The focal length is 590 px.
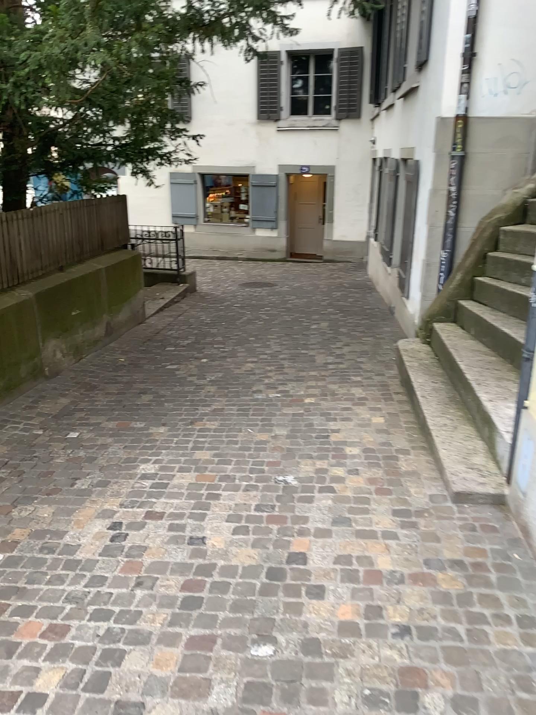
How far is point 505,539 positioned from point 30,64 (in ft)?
10.5

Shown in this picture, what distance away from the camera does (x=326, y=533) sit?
109 inches

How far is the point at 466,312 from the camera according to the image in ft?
15.7

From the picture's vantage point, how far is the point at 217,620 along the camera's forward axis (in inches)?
87.6

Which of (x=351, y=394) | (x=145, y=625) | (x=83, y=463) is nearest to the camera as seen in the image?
(x=145, y=625)

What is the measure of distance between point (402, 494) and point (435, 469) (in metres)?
0.38

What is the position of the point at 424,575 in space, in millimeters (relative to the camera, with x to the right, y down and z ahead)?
(644, 923, 2430)

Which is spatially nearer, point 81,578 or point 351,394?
point 81,578

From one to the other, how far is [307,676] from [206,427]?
229 centimetres

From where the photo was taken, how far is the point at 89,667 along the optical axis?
2021 millimetres

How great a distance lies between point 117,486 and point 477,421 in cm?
216

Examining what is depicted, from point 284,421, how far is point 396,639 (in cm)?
215

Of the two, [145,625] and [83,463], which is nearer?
[145,625]

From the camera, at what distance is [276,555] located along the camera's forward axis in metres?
2.61

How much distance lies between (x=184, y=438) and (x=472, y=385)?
1897 mm

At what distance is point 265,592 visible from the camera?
2371mm

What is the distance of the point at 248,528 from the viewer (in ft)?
9.30

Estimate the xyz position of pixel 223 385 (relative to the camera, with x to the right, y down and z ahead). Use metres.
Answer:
(-0.37, 0.30, 4.99)

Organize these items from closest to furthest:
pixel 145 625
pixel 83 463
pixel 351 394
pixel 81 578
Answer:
pixel 145 625 → pixel 81 578 → pixel 83 463 → pixel 351 394

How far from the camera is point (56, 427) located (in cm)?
415

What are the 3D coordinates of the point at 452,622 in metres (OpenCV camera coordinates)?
(0.67, 0.99, 2.15)

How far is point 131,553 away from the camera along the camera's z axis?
266 centimetres
